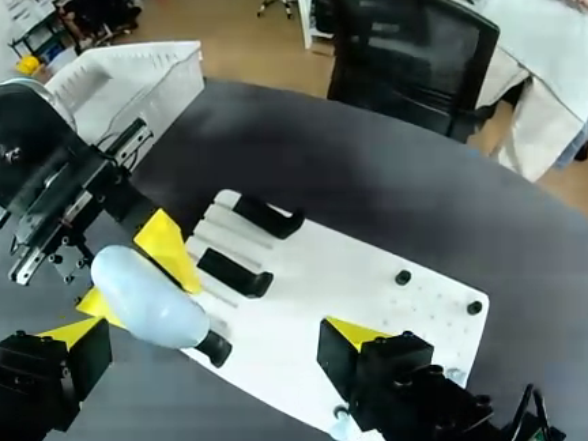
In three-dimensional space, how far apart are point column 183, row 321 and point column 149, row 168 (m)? 0.292 meters
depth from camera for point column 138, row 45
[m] 0.374 meters
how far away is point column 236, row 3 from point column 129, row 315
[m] 3.333 meters
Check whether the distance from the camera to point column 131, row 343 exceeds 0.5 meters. no
